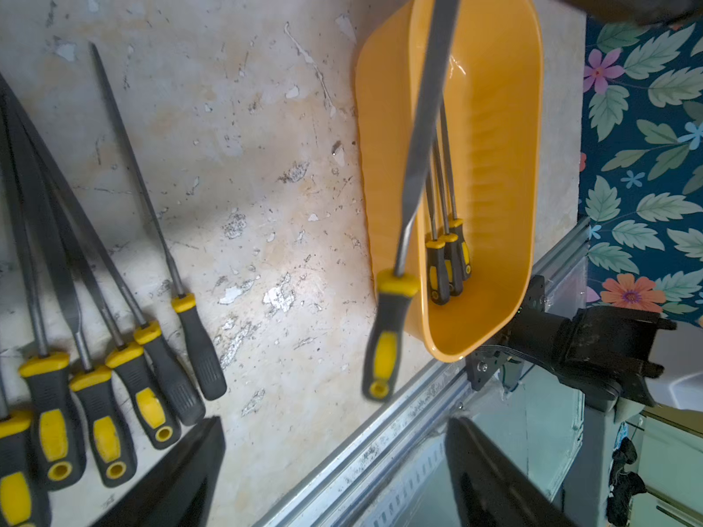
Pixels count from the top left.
**from the fingertips, is the black-and-yellow handle near (21, 500) under 21 cm away**
Yes.

